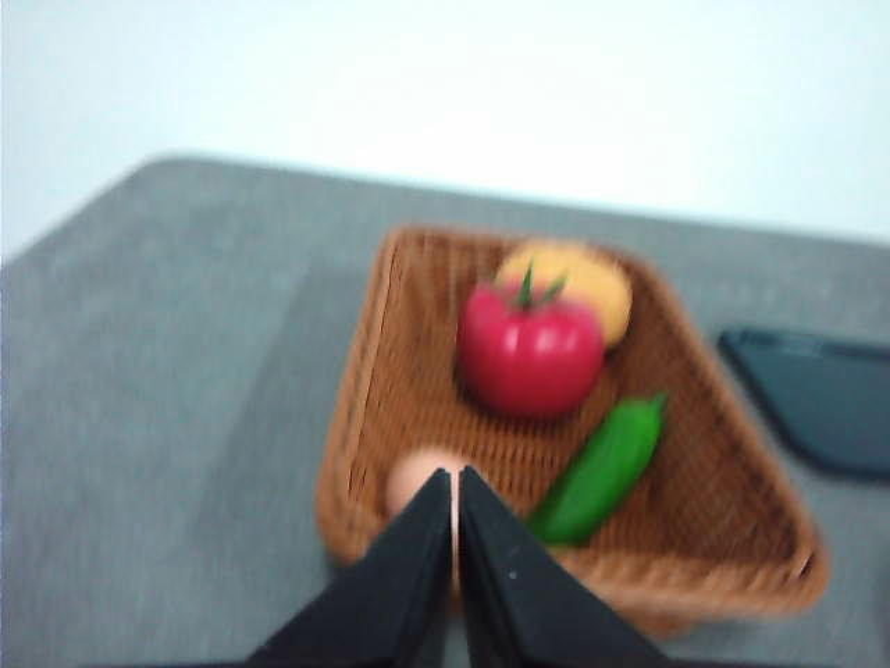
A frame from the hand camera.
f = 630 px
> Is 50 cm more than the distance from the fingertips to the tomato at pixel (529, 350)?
Yep.
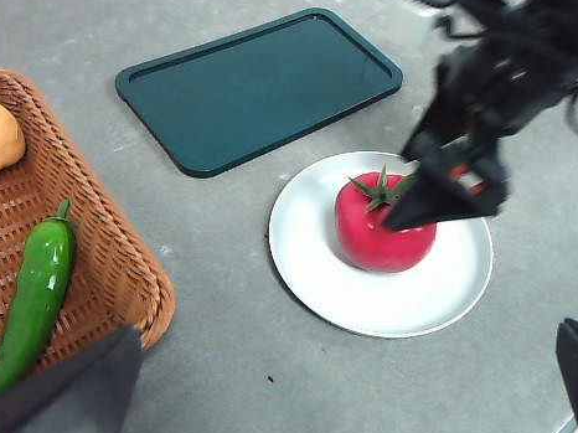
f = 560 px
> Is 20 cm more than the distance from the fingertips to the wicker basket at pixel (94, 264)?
Nope.
